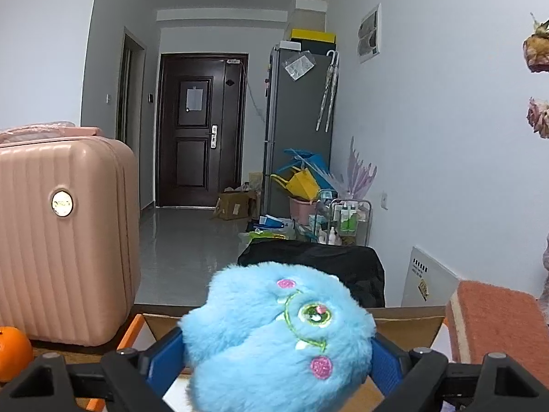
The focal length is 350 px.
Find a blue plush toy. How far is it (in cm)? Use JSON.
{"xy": [278, 347], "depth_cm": 12.1}
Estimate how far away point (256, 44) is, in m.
3.876
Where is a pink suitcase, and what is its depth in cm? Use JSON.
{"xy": [27, 241], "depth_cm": 28.7}
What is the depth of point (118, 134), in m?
3.065
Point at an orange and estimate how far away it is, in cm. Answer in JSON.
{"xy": [7, 353], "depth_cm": 25.4}
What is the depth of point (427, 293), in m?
1.253
